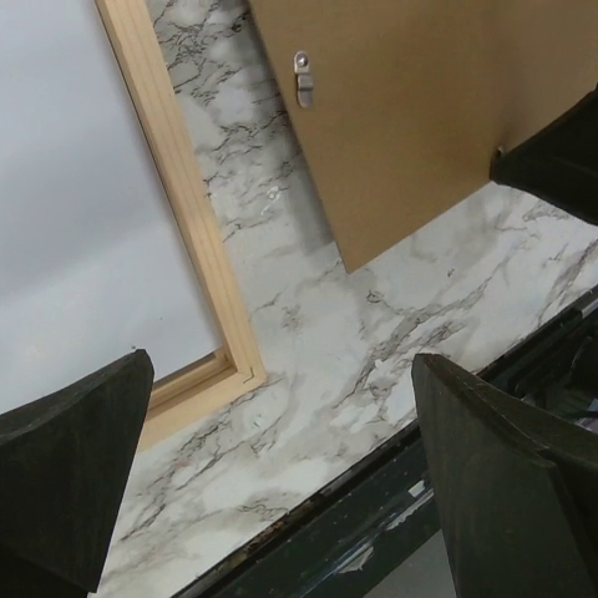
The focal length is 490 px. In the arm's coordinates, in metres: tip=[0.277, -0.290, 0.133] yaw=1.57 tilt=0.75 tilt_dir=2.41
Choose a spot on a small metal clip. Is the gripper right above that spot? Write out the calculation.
Small metal clip: pixel (300, 59)
Where the gripper would land: (169, 276)
Gap right in the image ≈ 0.067 m
Gap up in the image ≈ 0.100 m
Image right, in the arm's axes = (cos(yaw), sin(yaw)) = (cos(1.57), sin(1.57)) = (0.001, 1.000)
Image up, in the arm's axes = (-sin(yaw), cos(yaw)) = (-1.000, 0.001)
Move = gap right × image right + gap up × image up = 0.067 × (0.001, 1.000) + 0.100 × (-1.000, 0.001) = (-0.100, 0.067) m
New position = tip + move = (0.277, -0.290) + (-0.100, 0.067) = (0.177, -0.223) m
Distance to move = √((-0.100)² + 0.067²) = 0.120 m
Lined up (within 0.02 m)? 0.120 ≥ 0.02, so no
